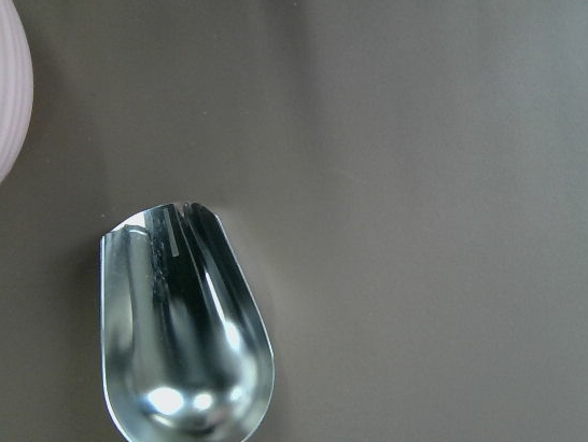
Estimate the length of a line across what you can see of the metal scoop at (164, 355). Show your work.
Physical size ≈ 9.7 cm
Opposite edges: (102, 357), (273, 352)
Apparent size = √((273 - 102)² + (357 - 352)²) = 171 px
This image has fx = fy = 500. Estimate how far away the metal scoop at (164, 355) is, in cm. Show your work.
Depth = focal length × physical size / apparent size = 500 × 9.7 / 171 = 28.4 cm
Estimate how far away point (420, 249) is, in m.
0.32
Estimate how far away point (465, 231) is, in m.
0.31
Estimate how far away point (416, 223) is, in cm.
31.2
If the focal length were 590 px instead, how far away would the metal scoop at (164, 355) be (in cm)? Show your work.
Depth = focal length × physical size / apparent size = 590 × 9.7 / 171 = 33.5 cm
